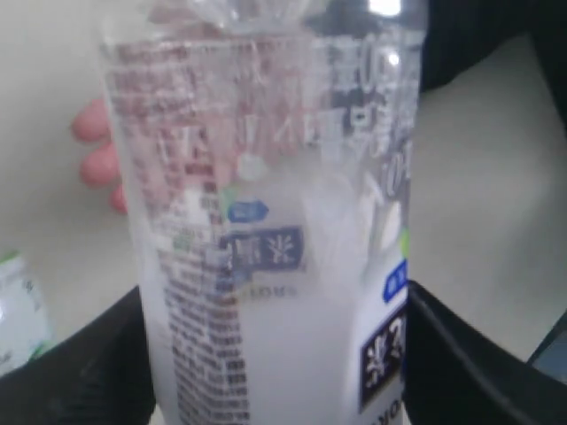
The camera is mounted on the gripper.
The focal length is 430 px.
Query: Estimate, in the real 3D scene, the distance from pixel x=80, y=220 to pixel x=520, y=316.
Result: 0.448 metres
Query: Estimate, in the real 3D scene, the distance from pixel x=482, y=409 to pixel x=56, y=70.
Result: 0.302 metres
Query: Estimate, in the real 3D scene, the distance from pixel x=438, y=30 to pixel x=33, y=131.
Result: 0.300 metres
